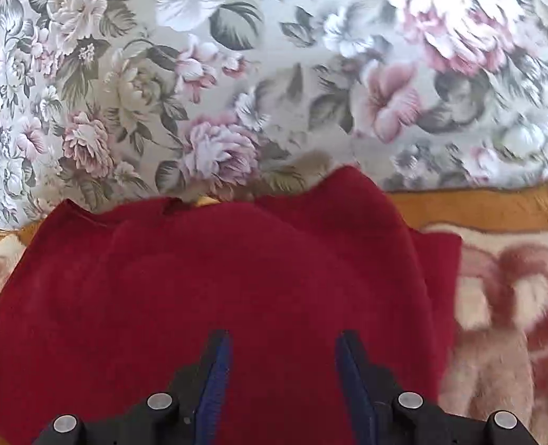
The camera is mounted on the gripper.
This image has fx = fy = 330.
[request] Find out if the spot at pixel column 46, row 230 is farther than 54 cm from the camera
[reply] No
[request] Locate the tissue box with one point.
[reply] Not in the image
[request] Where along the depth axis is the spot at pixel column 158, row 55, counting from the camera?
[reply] 25.8 cm
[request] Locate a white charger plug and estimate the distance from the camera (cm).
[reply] Not in this picture
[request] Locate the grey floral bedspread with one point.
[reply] column 275, row 40
